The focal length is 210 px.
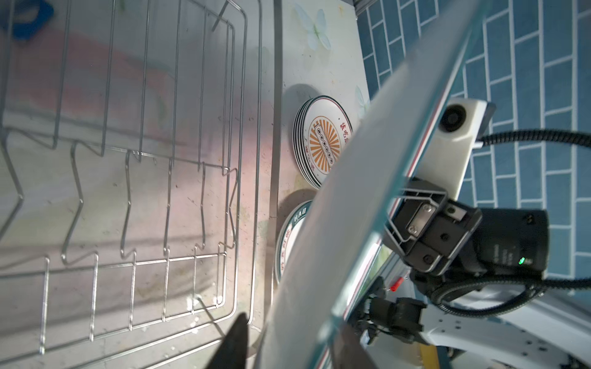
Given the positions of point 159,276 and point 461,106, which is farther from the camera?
point 159,276

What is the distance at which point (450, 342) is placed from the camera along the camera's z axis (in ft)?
1.203

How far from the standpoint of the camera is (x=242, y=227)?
1.075ft

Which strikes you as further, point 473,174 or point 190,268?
point 473,174

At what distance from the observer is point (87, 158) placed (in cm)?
21.1

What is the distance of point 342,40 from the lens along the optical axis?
531 mm

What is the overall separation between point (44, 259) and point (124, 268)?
0.062m

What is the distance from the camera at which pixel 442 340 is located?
0.376m

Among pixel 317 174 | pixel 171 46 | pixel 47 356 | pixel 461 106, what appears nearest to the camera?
pixel 461 106

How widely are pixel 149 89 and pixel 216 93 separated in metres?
0.086

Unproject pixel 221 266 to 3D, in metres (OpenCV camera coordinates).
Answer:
(-0.096, 0.088, 0.303)

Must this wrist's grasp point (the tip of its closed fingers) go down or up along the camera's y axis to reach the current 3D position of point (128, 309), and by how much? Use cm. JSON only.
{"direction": "down", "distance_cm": 6.1}

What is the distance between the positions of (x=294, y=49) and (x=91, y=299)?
0.477 meters

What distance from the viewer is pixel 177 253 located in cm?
26.4

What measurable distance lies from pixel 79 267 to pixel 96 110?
0.491 ft

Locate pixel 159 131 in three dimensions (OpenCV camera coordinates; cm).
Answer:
(-15.7, -8.0, 25.4)

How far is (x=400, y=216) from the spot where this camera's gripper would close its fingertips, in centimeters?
12.5

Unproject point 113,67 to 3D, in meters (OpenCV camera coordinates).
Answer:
(-0.189, -0.138, 0.227)

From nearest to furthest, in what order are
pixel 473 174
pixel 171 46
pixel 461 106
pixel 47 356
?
1. pixel 461 106
2. pixel 47 356
3. pixel 171 46
4. pixel 473 174

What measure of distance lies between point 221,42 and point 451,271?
0.391 meters

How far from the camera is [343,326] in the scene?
0.249 ft

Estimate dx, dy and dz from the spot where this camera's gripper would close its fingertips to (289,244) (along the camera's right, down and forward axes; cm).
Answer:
(0.4, 2.3, 29.0)

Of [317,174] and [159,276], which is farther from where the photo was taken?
[317,174]

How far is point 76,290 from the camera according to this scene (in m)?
0.203

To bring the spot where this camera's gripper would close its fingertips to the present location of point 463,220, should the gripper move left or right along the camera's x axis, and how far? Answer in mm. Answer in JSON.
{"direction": "right", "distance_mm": 136}

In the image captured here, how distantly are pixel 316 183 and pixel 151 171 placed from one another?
262mm

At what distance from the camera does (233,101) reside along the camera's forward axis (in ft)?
1.056
